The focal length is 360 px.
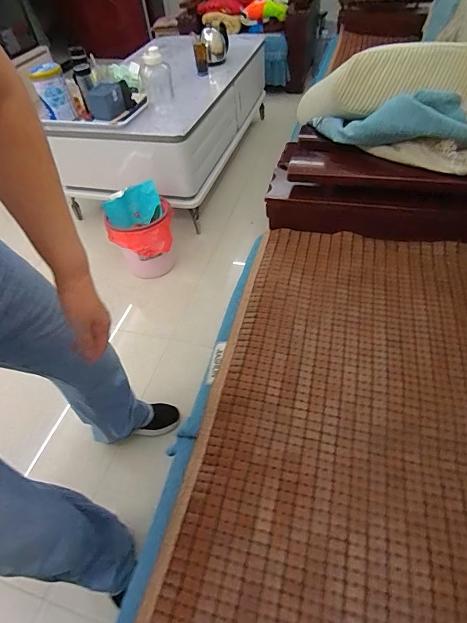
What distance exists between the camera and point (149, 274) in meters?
1.821

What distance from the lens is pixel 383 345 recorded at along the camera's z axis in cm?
83.6

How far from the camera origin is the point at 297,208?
1091mm

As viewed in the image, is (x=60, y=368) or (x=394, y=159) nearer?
(x=60, y=368)

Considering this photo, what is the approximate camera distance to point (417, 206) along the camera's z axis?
994 millimetres

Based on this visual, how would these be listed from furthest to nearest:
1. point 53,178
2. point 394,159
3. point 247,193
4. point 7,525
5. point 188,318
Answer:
point 247,193 > point 188,318 > point 394,159 > point 7,525 > point 53,178

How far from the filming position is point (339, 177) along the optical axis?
102.9 cm

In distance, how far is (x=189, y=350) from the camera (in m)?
1.443

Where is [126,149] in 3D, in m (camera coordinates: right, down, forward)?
(-0.510, -0.770, 1.725)

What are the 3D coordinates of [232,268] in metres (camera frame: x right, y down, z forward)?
(-0.006, -0.224, 1.884)

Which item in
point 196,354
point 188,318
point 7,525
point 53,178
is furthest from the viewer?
point 188,318

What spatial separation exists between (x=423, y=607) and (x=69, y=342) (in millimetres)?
709

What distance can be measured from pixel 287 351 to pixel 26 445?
96.6 centimetres

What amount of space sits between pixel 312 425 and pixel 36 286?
56.8 centimetres

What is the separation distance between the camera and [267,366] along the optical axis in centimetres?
80.8

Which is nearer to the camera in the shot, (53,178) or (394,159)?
(53,178)

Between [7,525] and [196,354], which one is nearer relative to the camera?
[7,525]

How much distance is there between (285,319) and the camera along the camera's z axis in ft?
2.939

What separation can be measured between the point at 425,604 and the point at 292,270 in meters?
0.736

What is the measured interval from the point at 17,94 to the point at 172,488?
66.1cm

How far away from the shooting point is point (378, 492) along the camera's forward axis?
2.102 feet

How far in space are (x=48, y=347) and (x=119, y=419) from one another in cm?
41.2

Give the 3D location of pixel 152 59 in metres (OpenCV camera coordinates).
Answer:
(-0.346, -1.081, 1.563)
